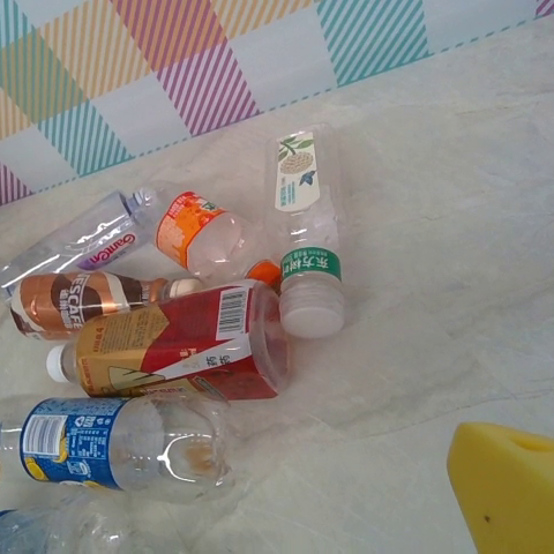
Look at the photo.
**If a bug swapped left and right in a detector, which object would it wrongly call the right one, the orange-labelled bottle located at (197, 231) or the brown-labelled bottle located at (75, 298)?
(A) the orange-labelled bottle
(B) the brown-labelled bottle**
B

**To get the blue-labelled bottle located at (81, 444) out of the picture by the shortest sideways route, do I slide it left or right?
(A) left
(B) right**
A

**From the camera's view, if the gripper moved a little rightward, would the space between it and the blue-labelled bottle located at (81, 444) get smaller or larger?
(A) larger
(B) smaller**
A

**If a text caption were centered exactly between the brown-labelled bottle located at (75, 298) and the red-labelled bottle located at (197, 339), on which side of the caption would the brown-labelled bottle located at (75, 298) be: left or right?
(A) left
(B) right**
A

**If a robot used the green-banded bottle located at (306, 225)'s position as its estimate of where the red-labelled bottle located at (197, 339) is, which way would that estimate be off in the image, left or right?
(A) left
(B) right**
B

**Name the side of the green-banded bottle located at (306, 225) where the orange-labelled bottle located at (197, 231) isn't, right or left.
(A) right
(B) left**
A

